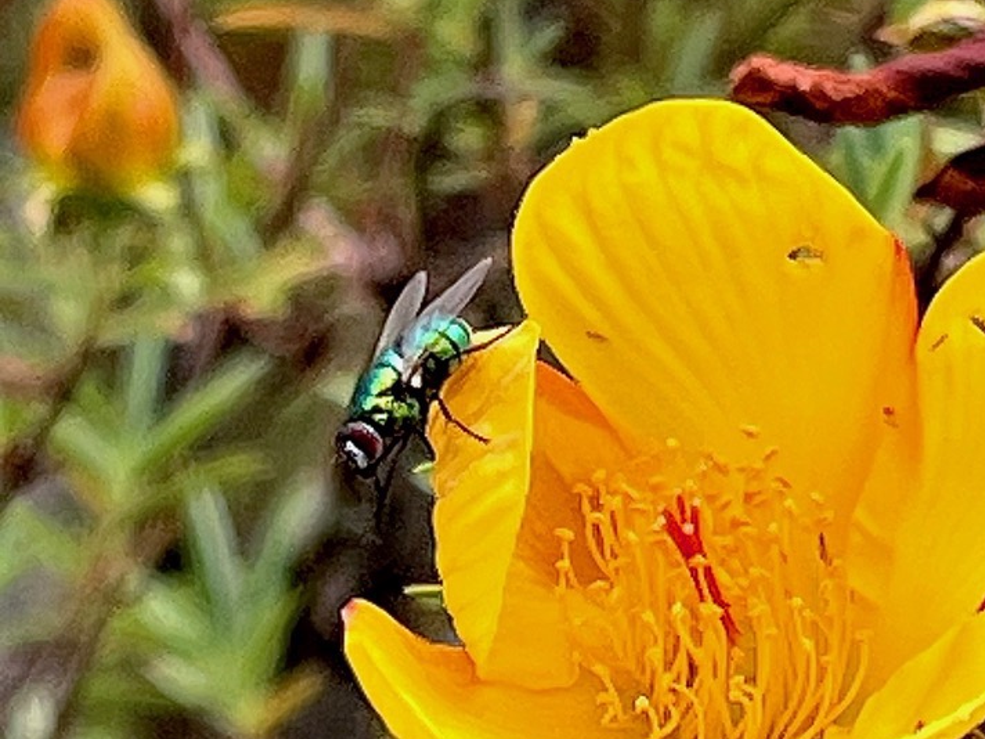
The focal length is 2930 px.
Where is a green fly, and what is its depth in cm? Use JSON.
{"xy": [407, 374], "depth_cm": 13.3}
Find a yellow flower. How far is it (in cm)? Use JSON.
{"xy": [732, 494], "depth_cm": 13.8}
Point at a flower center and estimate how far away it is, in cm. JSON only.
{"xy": [711, 616], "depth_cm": 13.8}
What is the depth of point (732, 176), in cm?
12.7
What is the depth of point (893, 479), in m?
0.133
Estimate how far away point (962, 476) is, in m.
0.127
